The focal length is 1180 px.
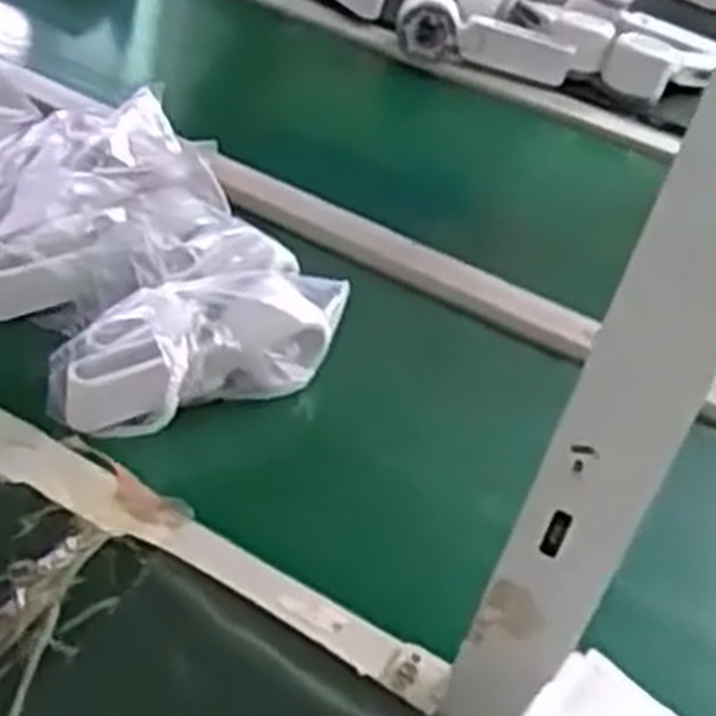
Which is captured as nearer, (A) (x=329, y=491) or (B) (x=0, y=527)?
(B) (x=0, y=527)

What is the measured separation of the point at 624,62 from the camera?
3.836ft

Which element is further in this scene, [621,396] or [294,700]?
[294,700]

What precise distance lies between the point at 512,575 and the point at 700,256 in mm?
164

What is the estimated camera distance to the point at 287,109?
4.415 feet

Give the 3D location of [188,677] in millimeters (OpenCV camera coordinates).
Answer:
(-77, 143, 533)

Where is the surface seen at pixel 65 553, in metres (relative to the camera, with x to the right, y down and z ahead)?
(-0.146, 0.097, 0.580)

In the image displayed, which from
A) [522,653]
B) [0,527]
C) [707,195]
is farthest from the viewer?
[0,527]

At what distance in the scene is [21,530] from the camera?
58.7 cm

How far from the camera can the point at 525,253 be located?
137.6 centimetres

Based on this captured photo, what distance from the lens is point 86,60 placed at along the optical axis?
1.394 metres

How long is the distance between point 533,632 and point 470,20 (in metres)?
0.780

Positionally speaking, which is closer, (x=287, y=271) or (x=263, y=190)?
(x=287, y=271)

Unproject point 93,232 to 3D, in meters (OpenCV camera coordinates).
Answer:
(-0.165, -0.078, 0.719)

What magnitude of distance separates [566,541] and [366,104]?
0.873 metres

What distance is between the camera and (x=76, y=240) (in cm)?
71.8

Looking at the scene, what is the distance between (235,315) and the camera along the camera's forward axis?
27.26 inches

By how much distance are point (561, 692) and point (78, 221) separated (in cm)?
40.9

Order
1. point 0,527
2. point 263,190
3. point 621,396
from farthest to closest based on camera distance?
point 263,190
point 0,527
point 621,396

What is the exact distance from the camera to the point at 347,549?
2.447 feet

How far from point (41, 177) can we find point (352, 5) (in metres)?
0.568

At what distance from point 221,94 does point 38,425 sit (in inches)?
31.68

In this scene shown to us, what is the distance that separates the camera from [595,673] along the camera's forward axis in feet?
1.645
